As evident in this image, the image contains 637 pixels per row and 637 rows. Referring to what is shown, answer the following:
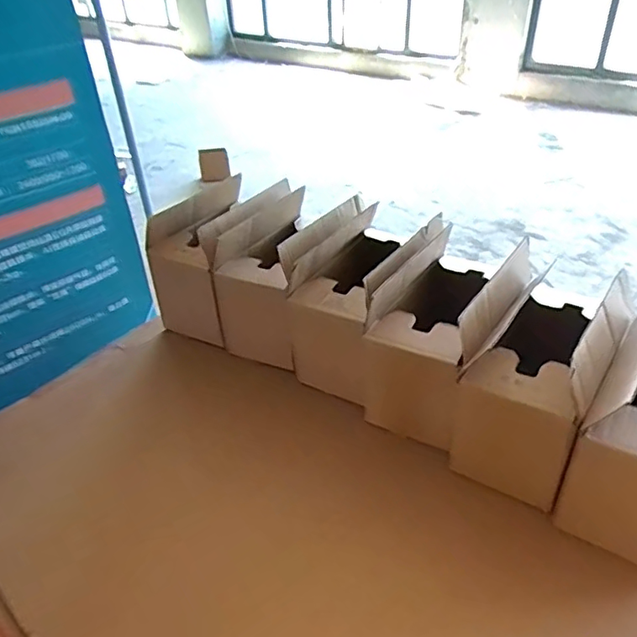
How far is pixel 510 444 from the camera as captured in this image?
0.62 m

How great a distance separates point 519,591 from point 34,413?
711 millimetres

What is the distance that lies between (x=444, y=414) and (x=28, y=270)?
862mm

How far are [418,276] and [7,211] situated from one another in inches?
31.17

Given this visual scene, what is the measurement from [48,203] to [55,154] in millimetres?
95

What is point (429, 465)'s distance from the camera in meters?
0.71

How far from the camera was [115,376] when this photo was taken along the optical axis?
2.886 ft

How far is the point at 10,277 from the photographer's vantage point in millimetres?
1058

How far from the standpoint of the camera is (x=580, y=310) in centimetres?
68.1

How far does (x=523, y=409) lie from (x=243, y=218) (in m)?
0.48

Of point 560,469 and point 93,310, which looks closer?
point 560,469

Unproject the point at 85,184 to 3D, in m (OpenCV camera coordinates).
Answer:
(-0.479, -0.275, 1.109)

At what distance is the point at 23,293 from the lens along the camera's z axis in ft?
3.55

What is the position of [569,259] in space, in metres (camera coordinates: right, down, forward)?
(1.160, -0.274, 2.496)

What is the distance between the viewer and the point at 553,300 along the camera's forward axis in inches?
26.99

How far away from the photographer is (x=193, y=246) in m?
0.89

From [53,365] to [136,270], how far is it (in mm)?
271

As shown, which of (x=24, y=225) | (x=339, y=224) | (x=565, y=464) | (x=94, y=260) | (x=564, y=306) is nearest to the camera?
(x=565, y=464)

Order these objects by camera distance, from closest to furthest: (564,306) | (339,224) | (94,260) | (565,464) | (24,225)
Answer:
(565,464) < (564,306) < (339,224) < (24,225) < (94,260)

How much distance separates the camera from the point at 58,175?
3.413 ft

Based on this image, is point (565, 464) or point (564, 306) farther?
point (564, 306)

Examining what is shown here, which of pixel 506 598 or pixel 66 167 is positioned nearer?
pixel 506 598

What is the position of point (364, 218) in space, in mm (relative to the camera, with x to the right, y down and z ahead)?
(72, -156, 846)
